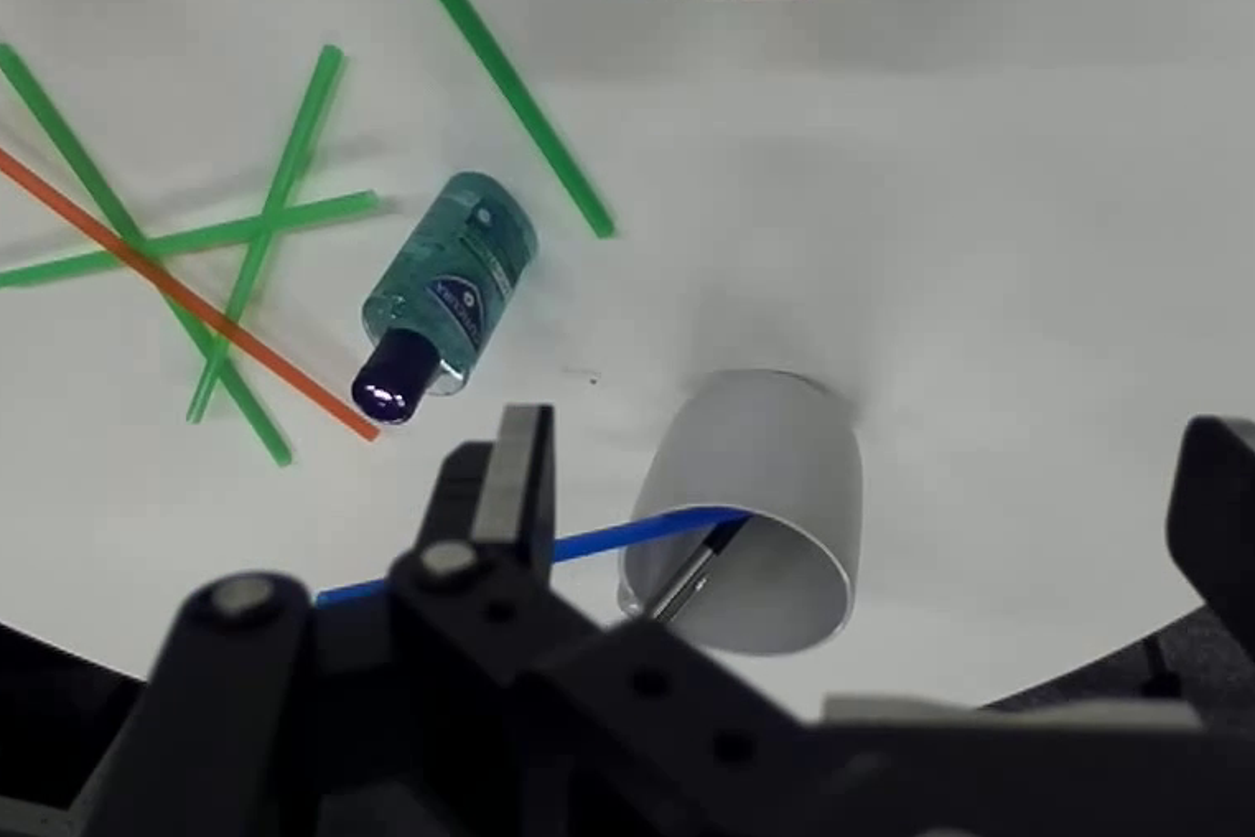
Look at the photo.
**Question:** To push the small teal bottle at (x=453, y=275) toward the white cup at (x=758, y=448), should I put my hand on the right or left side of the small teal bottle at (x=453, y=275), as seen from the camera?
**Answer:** left

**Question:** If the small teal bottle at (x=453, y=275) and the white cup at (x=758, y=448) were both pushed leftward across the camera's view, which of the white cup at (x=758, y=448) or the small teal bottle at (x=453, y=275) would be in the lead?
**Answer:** the small teal bottle

